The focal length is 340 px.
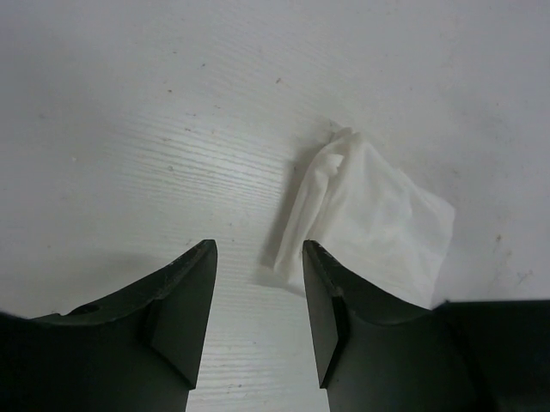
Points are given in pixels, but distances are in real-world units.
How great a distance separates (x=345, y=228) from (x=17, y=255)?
8.23 inches

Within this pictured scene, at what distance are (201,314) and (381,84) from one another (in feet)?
0.835

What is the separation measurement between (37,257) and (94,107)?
0.082 meters

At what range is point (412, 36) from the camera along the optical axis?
0.312 m

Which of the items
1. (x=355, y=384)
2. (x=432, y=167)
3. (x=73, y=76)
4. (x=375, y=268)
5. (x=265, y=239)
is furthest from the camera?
(x=432, y=167)

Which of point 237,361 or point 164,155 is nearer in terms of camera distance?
point 164,155

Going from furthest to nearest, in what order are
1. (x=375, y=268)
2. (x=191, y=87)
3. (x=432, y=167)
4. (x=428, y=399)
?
(x=432, y=167)
(x=375, y=268)
(x=191, y=87)
(x=428, y=399)

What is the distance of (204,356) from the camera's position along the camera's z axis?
0.686 feet

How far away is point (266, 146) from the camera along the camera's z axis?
23.2 centimetres

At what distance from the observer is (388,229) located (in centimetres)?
29.2

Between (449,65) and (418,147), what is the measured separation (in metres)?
0.104

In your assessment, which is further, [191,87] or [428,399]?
[191,87]

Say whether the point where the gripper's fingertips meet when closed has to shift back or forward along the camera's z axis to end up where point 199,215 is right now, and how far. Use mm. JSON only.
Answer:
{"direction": "forward", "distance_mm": 58}

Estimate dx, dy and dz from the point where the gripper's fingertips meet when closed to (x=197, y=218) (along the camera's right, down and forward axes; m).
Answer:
(-0.039, -0.012, 0.057)

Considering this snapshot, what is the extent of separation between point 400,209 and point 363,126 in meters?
0.081

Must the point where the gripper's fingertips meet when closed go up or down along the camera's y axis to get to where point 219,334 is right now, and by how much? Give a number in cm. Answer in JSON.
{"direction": "down", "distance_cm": 6.3}

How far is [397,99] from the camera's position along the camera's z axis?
301 mm

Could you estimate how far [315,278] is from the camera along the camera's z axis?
4.38 inches

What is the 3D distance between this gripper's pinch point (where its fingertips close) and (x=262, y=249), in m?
0.081

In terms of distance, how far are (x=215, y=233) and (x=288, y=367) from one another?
114 mm

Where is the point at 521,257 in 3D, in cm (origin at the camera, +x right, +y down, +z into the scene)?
(32.3, 5.9, 42.4)

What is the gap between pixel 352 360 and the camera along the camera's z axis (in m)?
0.066

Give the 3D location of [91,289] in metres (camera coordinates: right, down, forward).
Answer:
(-0.094, 0.042, 0.177)

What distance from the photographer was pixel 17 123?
16.1 cm

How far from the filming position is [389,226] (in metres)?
0.292

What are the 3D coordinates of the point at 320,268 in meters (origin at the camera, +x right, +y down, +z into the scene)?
(0.016, 0.018, 0.106)

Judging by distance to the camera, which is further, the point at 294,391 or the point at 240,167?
the point at 294,391
